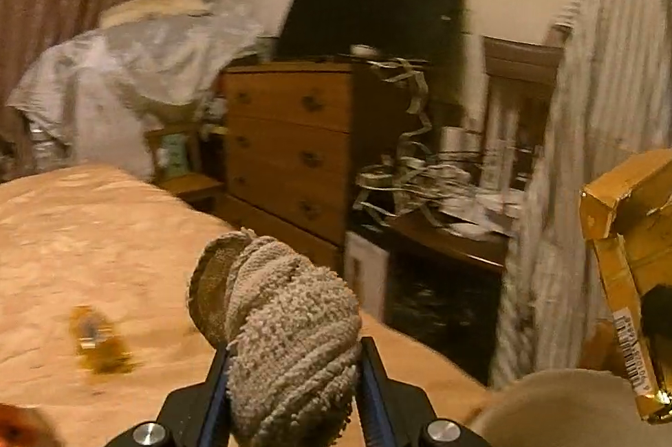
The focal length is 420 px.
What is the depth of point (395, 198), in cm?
117.6
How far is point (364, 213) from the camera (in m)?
1.309
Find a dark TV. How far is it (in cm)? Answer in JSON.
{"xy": [397, 5], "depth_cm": 135.5}
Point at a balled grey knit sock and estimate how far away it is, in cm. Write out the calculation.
Location: (291, 324)
Edges: (229, 364), (359, 317)
Span in pixels = √((359 - 229)² + (364 - 317)²) = 138 px
Physical span ≈ 3.6 cm
Depth = focal length × physical span / span in pixels = 420 × 3.6 / 138 = 11.0 cm
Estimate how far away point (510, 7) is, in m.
1.107
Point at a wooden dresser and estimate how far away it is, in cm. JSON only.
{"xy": [306, 125], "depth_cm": 142.5}
